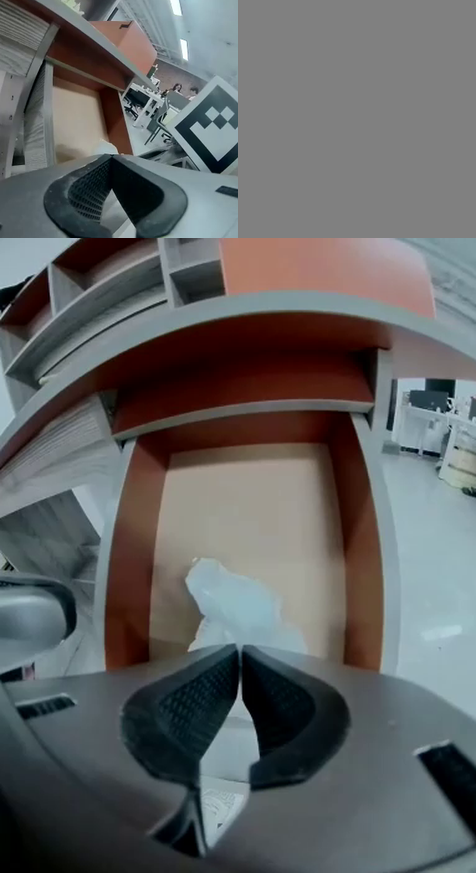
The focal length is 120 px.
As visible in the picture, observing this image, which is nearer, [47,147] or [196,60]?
[47,147]

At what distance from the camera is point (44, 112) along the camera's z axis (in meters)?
0.11

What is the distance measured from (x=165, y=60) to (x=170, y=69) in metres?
0.48

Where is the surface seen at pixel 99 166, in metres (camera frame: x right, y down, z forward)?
(-0.015, 0.038, 0.093)

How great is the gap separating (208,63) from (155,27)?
2.29 metres

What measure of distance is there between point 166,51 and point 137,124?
3.51 meters

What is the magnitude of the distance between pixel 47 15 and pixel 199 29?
3.60 m

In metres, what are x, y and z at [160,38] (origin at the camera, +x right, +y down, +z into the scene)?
(1.513, -2.730, 3.325)

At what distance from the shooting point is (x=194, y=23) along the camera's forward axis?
78.64 inches

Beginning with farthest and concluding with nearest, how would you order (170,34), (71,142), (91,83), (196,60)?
(196,60) > (170,34) > (91,83) > (71,142)

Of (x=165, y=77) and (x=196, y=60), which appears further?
(x=165, y=77)

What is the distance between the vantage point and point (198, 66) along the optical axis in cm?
395.6

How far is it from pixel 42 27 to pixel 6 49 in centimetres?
4.7

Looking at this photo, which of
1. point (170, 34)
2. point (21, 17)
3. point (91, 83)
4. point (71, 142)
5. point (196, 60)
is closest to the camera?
point (21, 17)

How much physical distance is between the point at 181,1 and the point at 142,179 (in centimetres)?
314.6

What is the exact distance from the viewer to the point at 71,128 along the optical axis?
20.7cm

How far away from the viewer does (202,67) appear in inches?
148.71

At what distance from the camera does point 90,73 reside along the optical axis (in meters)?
0.18

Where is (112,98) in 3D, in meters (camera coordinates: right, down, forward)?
(-0.015, -0.051, 0.281)

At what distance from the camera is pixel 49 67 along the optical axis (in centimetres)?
12.3

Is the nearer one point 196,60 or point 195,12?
point 195,12

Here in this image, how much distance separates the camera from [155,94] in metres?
2.27

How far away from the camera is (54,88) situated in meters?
0.19
